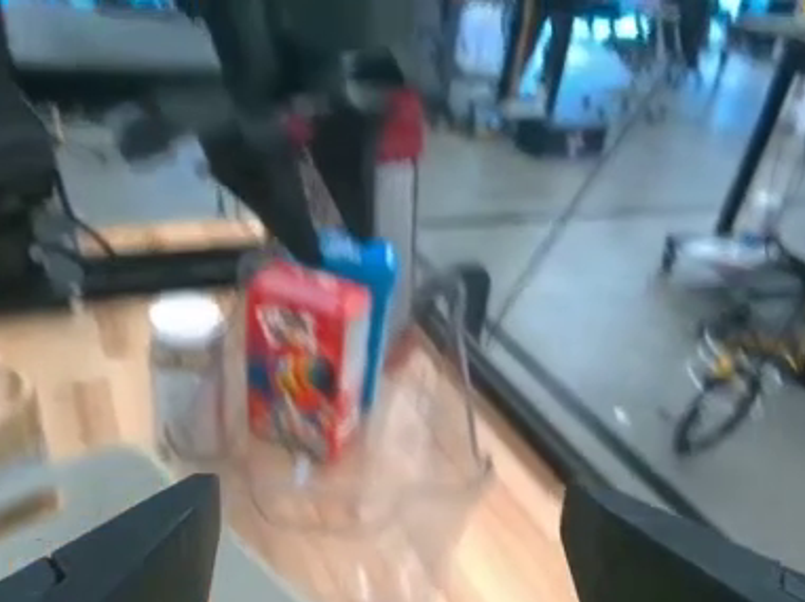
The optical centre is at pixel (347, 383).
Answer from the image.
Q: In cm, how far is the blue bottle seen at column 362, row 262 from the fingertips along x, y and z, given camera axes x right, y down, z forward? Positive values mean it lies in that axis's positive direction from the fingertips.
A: 0.3, -10.3, 36.1
